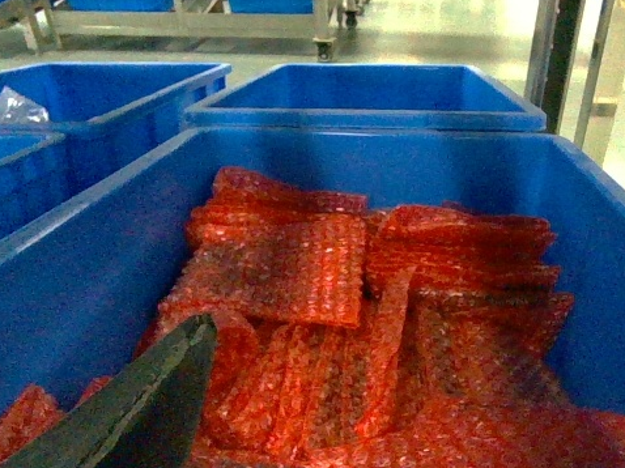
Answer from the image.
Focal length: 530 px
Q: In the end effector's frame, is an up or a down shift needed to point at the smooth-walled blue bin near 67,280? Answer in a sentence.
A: It's down in the gripper's frame.
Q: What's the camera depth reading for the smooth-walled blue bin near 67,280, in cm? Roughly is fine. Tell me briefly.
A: Somewhere near 29 centimetres.
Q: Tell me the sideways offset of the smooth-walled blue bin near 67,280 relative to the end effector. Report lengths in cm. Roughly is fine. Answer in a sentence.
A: I'd say 18 centimetres to the left.
